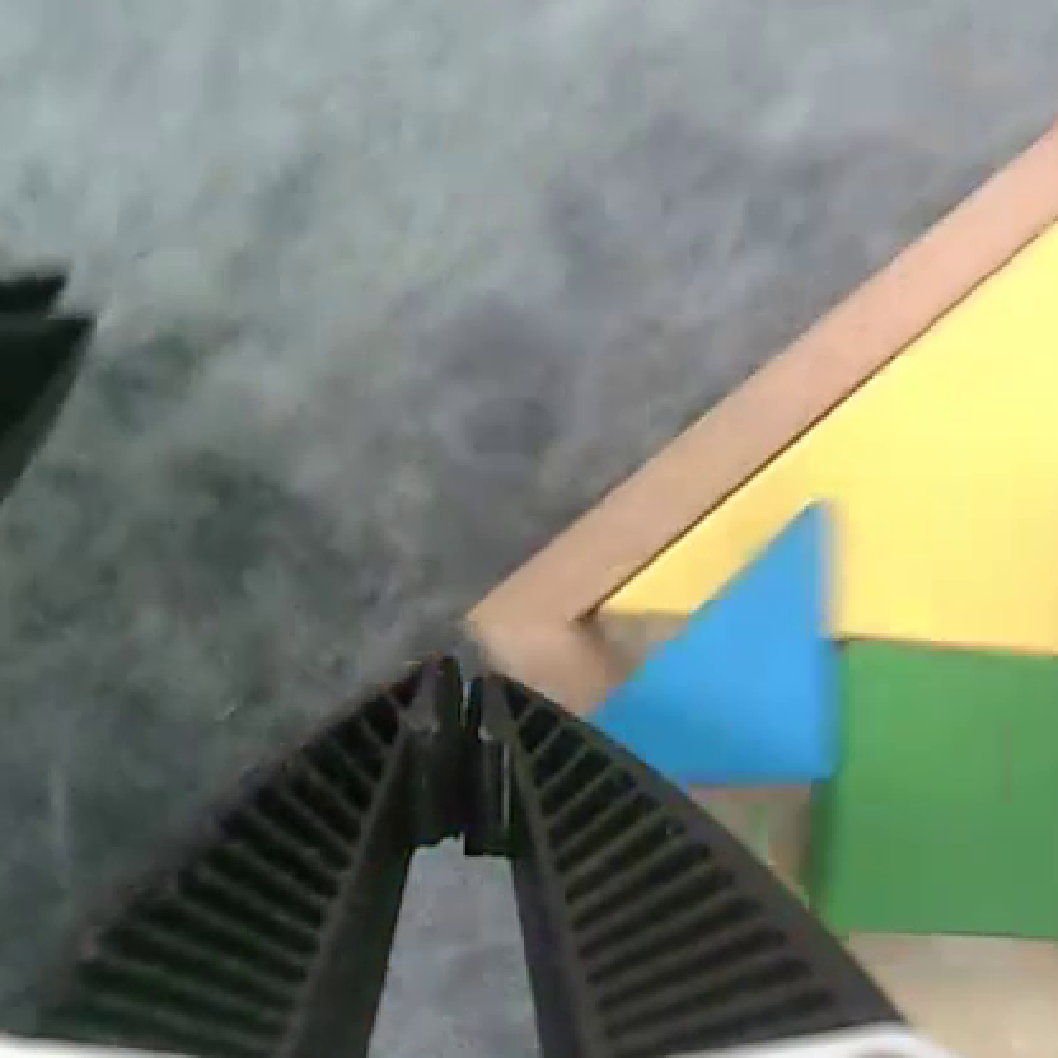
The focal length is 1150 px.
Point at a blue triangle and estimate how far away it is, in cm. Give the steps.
Position in the image: (728, 675)
Edges: (705, 607), (838, 750)
Apparent size = √((838 - 705)² + (750 - 607)²) = 195 px
True size ≈ 2.5 cm
Depth = focal length × true size / apparent size = 1150 × 2.5 / 195 = 14.7 cm
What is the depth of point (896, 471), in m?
0.155
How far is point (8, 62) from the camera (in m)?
0.162
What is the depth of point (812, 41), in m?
0.170
